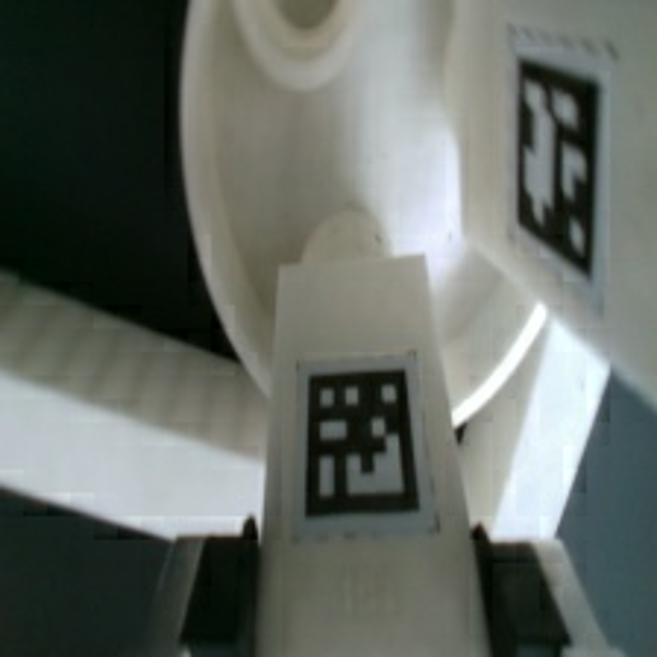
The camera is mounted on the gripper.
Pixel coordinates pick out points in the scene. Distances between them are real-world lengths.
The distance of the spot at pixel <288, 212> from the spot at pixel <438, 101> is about 5 centimeters.
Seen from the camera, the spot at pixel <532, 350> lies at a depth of 13 centimeters.
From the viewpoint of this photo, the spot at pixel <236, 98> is 13 centimeters away.
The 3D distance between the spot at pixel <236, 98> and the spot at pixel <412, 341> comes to 7 centimeters.
